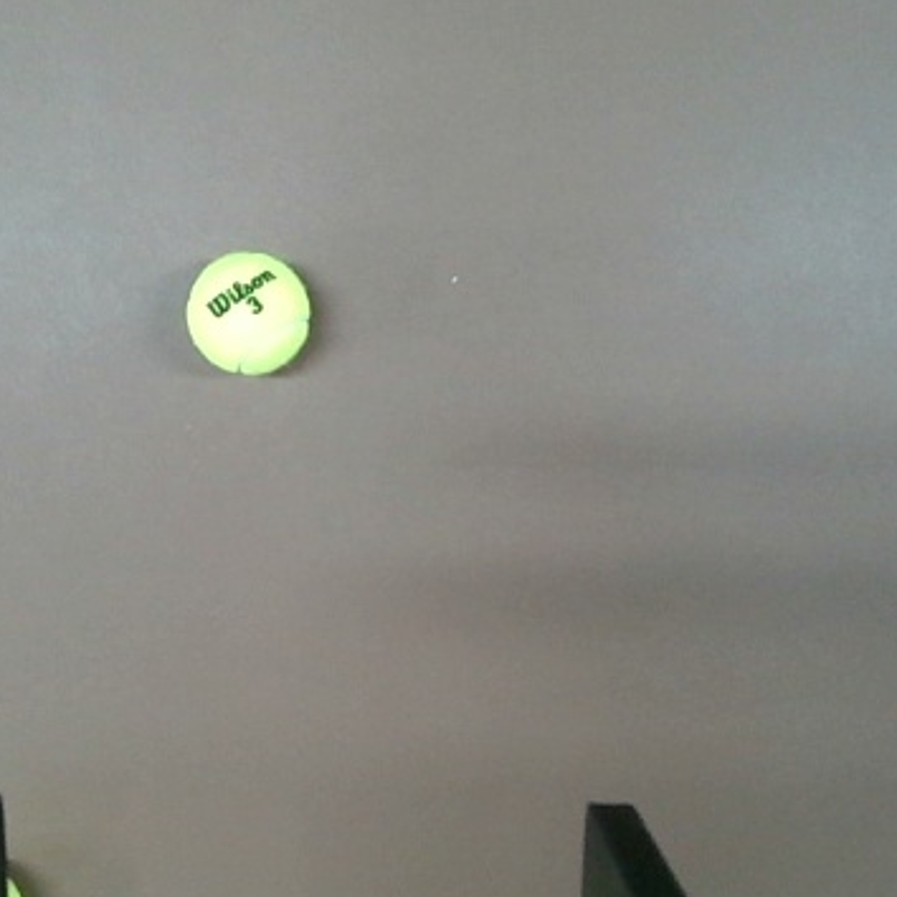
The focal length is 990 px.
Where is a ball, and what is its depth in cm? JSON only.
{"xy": [252, 300], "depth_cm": 52.9}
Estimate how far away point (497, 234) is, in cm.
58.5
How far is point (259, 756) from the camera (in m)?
0.631
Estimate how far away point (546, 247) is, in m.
0.586
